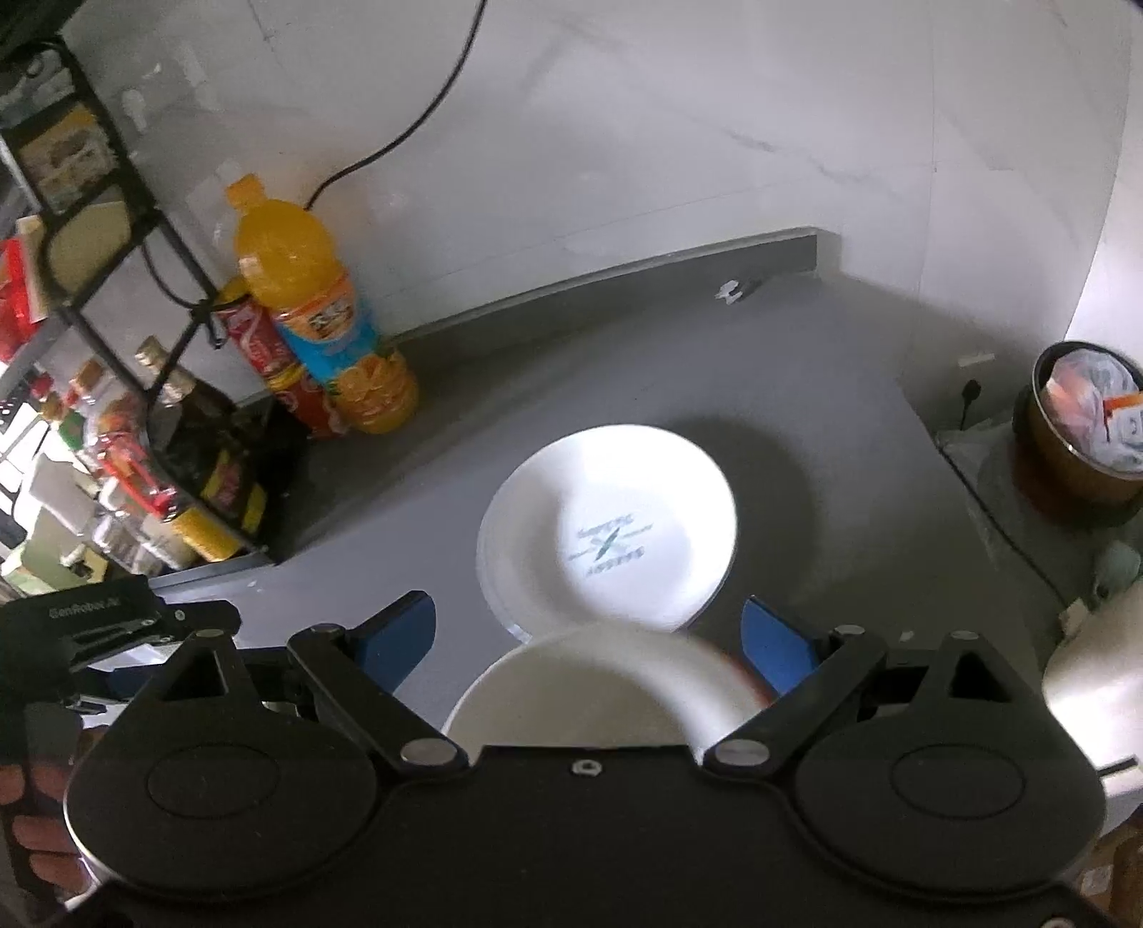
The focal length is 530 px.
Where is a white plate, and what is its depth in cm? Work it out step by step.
Position in the image: (616, 523)
Opposite edges: (477, 540), (736, 521)
Size in the image = √((736 - 477)² + (540 - 521)²) = 260 px
Real size ≈ 17.9 cm
Distance = focal length × real size / size in the image = 530 × 17.9 / 260 = 36.5 cm
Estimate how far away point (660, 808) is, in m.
0.046
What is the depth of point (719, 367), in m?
0.453
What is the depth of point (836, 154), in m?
0.407
